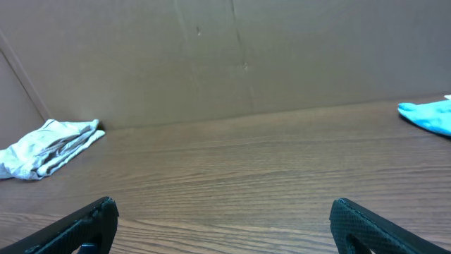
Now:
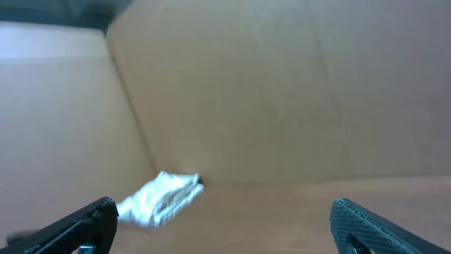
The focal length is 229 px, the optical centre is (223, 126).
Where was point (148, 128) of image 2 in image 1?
[20, 63]
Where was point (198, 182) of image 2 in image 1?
[98, 128]
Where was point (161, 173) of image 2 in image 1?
[49, 121]
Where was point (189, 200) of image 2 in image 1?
[86, 148]
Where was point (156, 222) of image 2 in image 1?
[42, 175]
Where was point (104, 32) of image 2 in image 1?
out of view
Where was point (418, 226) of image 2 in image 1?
[296, 147]
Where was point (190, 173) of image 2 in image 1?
[88, 119]
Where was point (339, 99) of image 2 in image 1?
[243, 35]
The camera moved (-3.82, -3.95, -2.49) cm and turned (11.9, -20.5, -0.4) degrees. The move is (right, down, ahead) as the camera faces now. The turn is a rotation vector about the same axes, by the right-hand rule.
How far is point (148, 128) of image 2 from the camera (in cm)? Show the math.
Same point in image 1: (20, 63)
Lens distortion: small
Corrected for the turn = (20, 63) rotated by (-11.9, 20.5, 0.4) degrees = (139, 119)
Disparity in x = 139 − 148 = -9 px, too small to triangulate
Estimated depth ≈ 103.3 cm
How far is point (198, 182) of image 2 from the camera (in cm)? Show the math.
Same point in image 1: (98, 128)
Lens distortion: small
Corrected for the turn = (98, 128) rotated by (-11.9, 20.5, 0.4) degrees = (189, 173)
Disparity in x = 189 − 198 = -9 px, too small to triangulate
Estimated depth ≈ 94.1 cm
